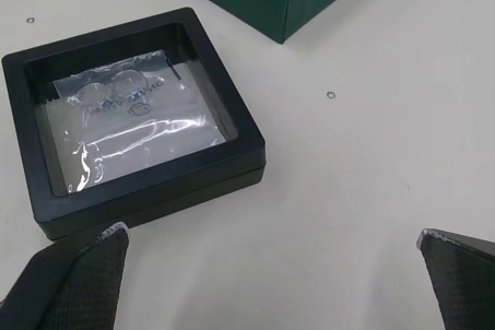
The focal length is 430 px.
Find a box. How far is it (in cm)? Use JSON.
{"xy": [196, 156], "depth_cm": 12.5}
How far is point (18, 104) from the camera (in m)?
0.135
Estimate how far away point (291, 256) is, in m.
0.132
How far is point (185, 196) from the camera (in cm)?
13.1
